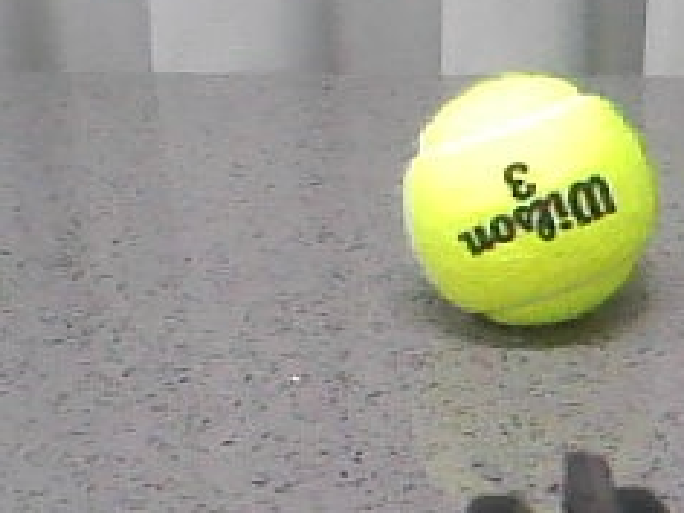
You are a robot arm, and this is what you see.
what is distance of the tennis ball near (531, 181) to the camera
37.5 centimeters
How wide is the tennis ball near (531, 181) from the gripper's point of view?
7.0 centimeters
